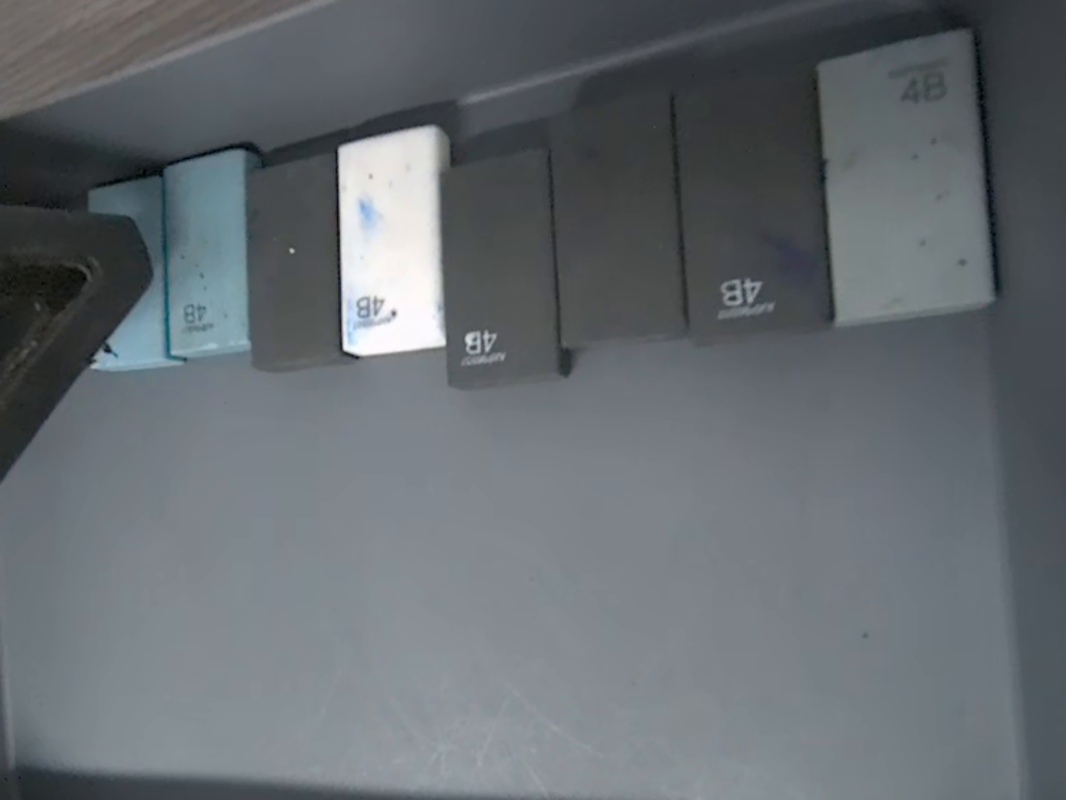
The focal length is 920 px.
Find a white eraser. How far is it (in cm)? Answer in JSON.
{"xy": [389, 170], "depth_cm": 20.6}
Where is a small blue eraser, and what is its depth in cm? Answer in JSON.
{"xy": [207, 186], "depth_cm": 22.8}
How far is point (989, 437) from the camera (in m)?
0.168
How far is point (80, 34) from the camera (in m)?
0.264
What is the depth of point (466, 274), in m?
0.198
